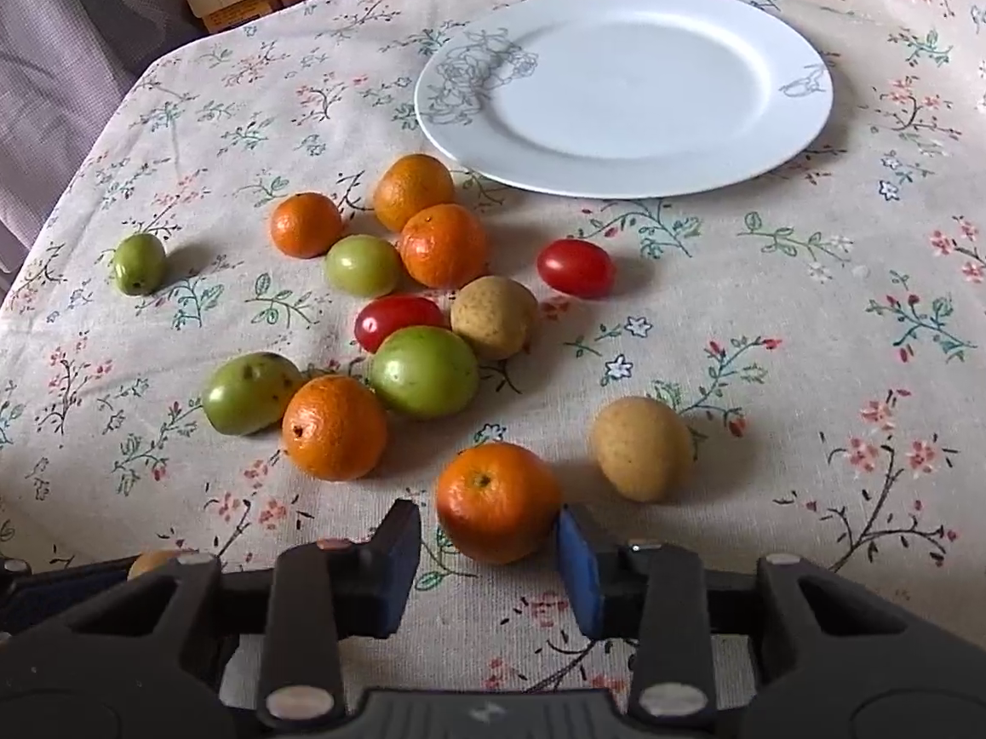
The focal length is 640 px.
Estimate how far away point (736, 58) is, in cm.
28.5
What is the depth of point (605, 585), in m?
0.10
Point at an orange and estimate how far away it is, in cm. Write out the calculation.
Position in the image: (496, 500)
Opposite edges: (474, 560), (517, 445)
Apparent size = sqrt((517 - 474)^2 + (560 - 445)^2) = 123 px
Real size: about 3.2 cm
Depth = focal length * real size / apparent size = 640 * 3.2 / 123 = 16.7 cm
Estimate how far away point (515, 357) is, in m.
0.21
